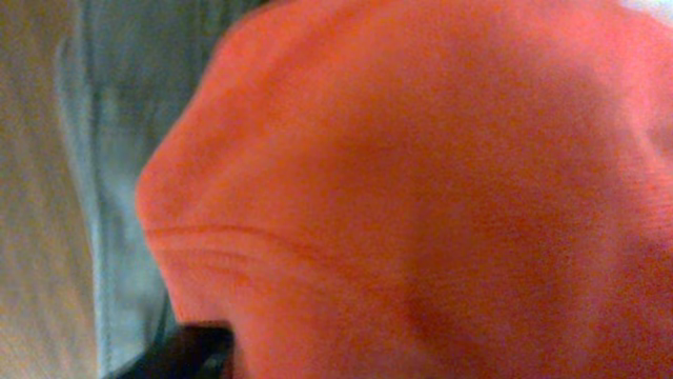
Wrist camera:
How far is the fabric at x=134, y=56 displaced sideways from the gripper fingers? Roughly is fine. 8 cm to the left
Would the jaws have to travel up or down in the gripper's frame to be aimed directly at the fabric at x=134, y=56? up
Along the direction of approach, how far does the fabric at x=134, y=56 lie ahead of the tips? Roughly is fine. 6 cm
